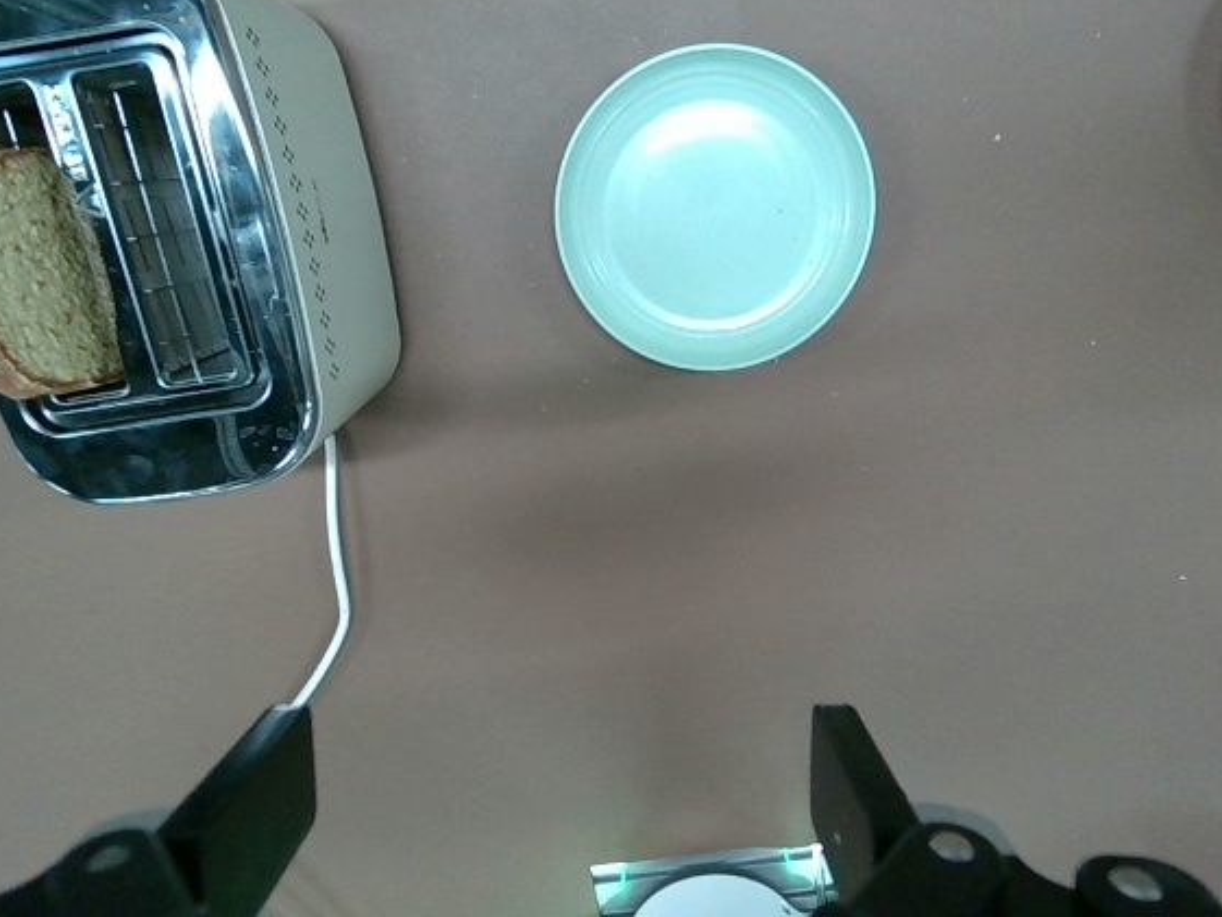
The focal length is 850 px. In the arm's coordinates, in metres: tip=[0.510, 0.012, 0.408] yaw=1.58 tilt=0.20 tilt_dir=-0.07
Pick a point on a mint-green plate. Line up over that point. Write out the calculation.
Mint-green plate: at (715, 177)
Where the gripper would land: (612, 322)
Offset right in the image ≈ 0.067 m
Offset up in the image ≈ 0.089 m
Image right, in the arm's axes = (cos(yaw), sin(yaw)) = (cos(1.58), sin(1.58)) = (-0.009, 1.000)
Image up, in the arm's axes = (-sin(yaw), cos(yaw)) = (-1.000, -0.009)
Move = offset right * image right + offset up * image up = 0.067 * (-0.009, 1.000) + 0.089 * (-1.000, -0.009) = (-0.090, 0.066) m
New position = tip + move = (0.510, 0.012) + (-0.090, 0.066) = (0.420, 0.078) m
Distance to move = sqrt((-0.090)^2 + 0.066^2) = 0.112 m
Lined up to begin with (within 0.02 m)? 0.112 >= 0.02, so no
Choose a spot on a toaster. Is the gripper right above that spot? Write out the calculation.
Toaster: at (184, 94)
Where the gripper would land: (612, 322)
Offset right in the image ≈ -0.175 m
Offset up in the image ≈ 0.133 m
Image right, in the arm's axes = (cos(yaw), sin(yaw)) = (cos(1.58), sin(1.58)) = (-0.009, 1.000)
Image up, in the arm's axes = (-sin(yaw), cos(yaw)) = (-1.000, -0.009)
Move = offset right * image right + offset up * image up = -0.175 * (-0.009, 1.000) + 0.133 * (-1.000, -0.009) = (-0.131, -0.176) m
New position = tip + move = (0.510, 0.012) + (-0.131, -0.176) = (0.379, -0.164) m
Distance to move = sqrt((-0.131)^2 + (-0.176)^2) = 0.219 m
Lined up (within 0.02 m)? 0.219 >= 0.02, so no
